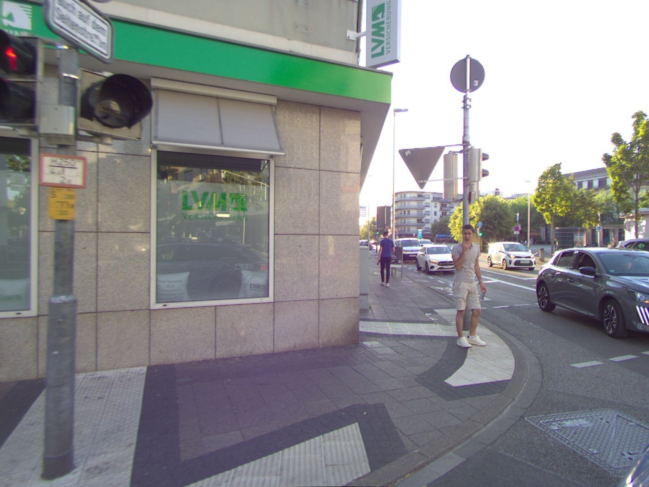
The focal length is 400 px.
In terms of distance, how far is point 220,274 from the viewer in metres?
5.14

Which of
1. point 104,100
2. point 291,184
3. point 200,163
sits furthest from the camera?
point 200,163

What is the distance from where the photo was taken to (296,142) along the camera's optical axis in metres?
5.47

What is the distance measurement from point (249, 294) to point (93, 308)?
1.74 m

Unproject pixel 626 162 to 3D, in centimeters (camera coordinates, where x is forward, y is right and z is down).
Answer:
(2111, 1641, -422)

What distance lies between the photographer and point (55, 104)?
2.56 meters

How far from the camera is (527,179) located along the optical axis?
37.7 m

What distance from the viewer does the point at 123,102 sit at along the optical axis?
9.21ft

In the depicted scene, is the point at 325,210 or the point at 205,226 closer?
the point at 205,226

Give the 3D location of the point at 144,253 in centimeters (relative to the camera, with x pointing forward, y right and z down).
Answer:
(480, -210, 11)

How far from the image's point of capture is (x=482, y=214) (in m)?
52.2

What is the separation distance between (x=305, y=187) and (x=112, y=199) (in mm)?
2310

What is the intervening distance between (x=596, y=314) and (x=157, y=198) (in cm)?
746

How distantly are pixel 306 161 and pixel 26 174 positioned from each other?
312 cm

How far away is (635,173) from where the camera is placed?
21.2 meters

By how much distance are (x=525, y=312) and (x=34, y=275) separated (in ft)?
28.4

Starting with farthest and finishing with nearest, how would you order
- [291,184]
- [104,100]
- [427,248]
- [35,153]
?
1. [427,248]
2. [291,184]
3. [35,153]
4. [104,100]

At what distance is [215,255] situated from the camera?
202 inches

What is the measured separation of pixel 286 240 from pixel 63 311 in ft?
8.54

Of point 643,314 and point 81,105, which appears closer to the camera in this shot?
point 81,105

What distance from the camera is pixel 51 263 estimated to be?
447 cm

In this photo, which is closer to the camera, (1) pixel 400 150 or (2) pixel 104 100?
(2) pixel 104 100

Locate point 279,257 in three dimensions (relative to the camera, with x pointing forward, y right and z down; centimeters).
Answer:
(539, -60, 18)
